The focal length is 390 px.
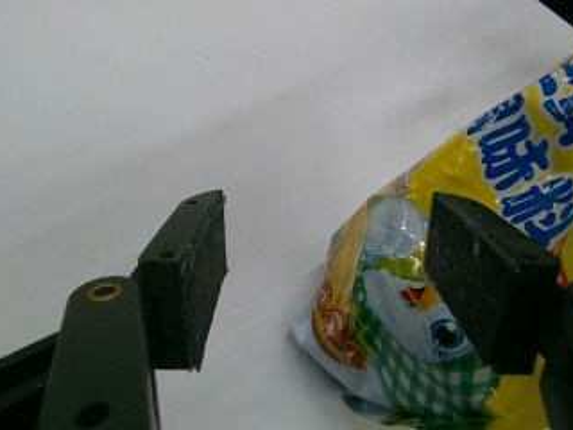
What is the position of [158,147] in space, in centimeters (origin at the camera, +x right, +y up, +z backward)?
(-7.6, 4.0, -23.0)

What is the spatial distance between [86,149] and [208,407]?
150mm

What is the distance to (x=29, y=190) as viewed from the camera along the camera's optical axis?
0.194 metres

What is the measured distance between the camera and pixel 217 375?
0.176m

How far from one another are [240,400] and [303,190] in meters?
0.126

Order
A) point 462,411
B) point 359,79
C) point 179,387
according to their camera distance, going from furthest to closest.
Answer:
point 359,79 > point 179,387 > point 462,411

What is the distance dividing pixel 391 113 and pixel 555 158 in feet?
0.660

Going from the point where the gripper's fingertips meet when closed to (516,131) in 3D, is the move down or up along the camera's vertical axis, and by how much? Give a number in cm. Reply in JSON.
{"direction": "up", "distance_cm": 3.0}

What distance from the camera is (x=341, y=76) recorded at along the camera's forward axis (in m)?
0.316

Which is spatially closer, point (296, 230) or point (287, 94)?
point (296, 230)

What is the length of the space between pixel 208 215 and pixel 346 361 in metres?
0.101

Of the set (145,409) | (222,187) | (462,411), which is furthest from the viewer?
(222,187)

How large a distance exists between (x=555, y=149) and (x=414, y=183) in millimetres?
47

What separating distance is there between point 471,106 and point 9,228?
1.178ft

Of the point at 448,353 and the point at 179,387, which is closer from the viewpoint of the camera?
the point at 448,353

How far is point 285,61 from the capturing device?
0.997ft

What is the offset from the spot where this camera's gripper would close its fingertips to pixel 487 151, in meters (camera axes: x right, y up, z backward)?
(0.060, 0.024, -0.023)

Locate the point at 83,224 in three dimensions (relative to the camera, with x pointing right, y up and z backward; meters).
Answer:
(-0.101, -0.005, -0.193)

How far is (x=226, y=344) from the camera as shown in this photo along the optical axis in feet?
0.603

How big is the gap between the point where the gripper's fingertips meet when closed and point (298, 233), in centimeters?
11.7

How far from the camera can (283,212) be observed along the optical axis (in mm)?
233

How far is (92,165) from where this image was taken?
0.693 feet

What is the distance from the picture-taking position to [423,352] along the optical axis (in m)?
0.132

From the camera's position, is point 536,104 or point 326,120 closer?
point 536,104

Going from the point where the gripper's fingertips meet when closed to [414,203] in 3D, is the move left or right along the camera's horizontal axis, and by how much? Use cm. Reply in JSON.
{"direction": "right", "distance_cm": 3.8}

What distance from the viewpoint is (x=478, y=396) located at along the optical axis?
114mm

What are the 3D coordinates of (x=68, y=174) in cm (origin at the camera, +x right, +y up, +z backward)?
(-11.5, 2.1, -20.4)
